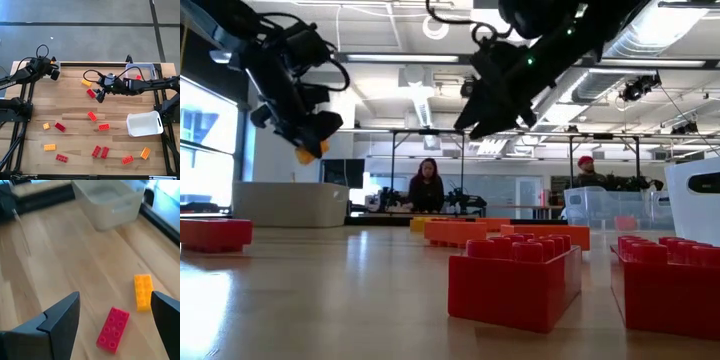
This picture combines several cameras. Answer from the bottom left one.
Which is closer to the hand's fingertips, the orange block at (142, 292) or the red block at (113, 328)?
red block
